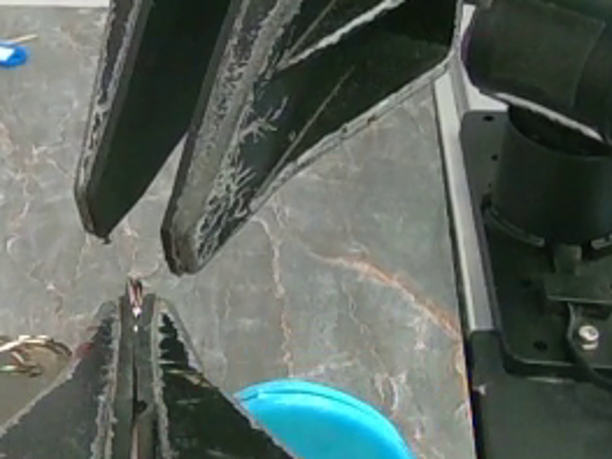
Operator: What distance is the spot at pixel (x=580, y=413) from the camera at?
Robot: The depth is 0.397 meters.
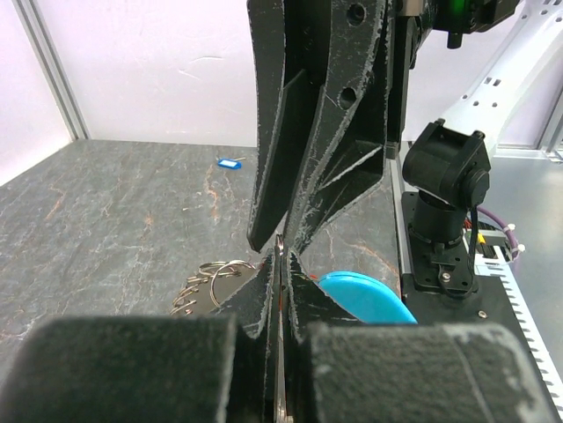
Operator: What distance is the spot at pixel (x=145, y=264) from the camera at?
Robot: The depth is 0.448 meters.
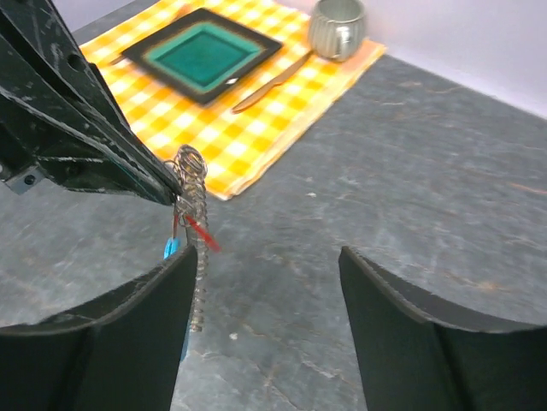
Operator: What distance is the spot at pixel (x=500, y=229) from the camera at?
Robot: The depth is 0.418 meters.
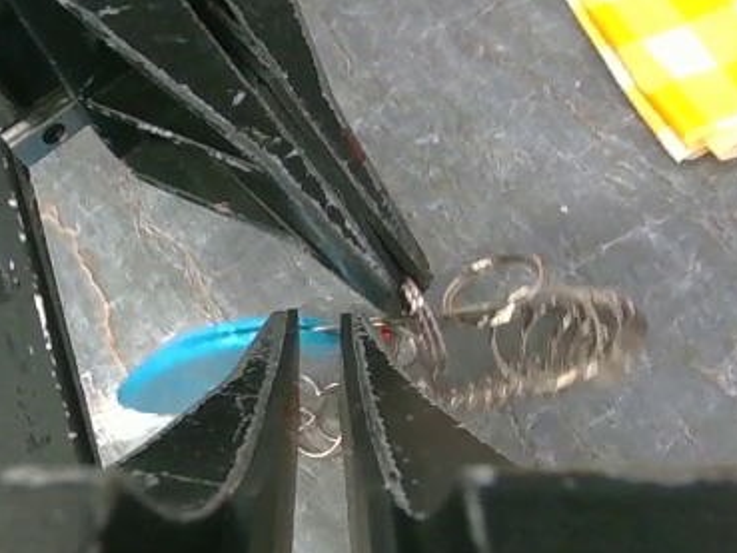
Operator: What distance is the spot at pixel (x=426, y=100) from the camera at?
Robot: The depth is 0.356 meters.
